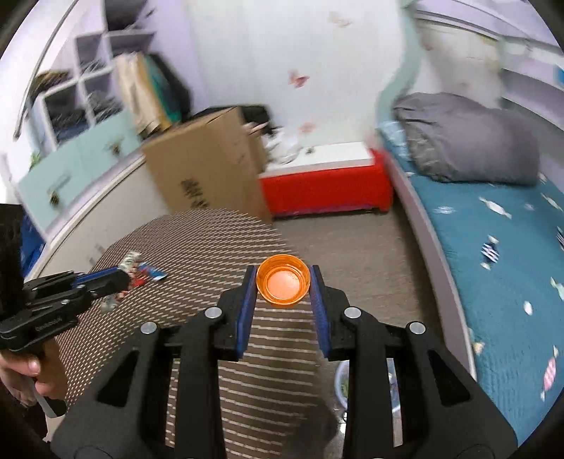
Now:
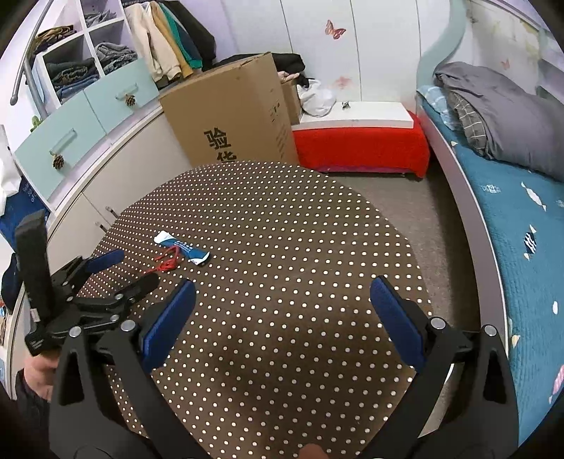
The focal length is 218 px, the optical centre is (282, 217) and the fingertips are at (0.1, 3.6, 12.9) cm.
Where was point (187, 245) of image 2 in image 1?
[153, 267]
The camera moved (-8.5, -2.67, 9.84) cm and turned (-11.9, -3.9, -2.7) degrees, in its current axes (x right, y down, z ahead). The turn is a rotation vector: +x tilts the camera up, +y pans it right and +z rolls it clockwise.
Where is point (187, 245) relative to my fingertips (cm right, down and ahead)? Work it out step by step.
Same point in image 1: (153, 267)
Lens distortion: too large to triangulate
Estimated depth ≈ 25.2 cm
Right of the camera ≈ -12.0 cm
Down from the camera ≈ 3.5 cm
Offset = (right, down, depth) - fingertips = (-12.0, 3.5, 25.2) - (0.1, 3.6, 12.9) = (-12.1, -0.1, 12.3) cm
If I closed now, would that point be between the fingertips? no
